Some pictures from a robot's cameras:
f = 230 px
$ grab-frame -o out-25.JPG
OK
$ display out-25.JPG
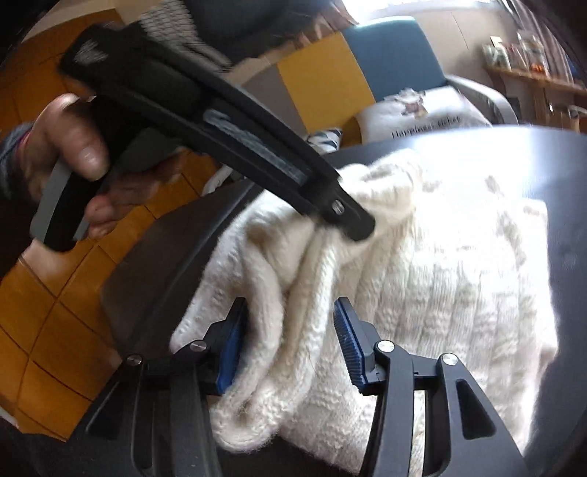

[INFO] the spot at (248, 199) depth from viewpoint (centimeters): 46.8
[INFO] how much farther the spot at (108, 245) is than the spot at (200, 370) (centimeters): 89.8
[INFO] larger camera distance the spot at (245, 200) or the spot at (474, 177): spot at (245, 200)
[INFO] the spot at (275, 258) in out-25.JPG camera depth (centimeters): 12.9
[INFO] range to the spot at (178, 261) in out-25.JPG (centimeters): 43.1
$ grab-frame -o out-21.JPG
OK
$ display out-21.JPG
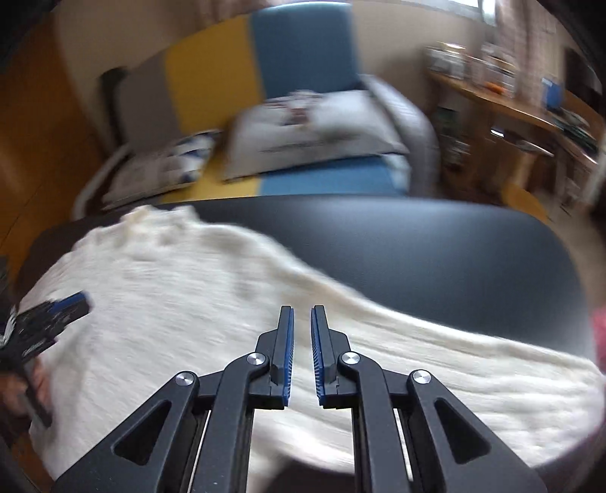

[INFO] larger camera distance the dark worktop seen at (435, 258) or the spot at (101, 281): spot at (101, 281)
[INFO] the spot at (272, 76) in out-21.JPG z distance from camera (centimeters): 67.1
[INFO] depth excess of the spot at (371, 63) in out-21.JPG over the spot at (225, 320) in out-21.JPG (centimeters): 60.5
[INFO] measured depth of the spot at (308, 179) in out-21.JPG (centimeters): 61.1
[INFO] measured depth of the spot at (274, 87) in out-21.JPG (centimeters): 70.5
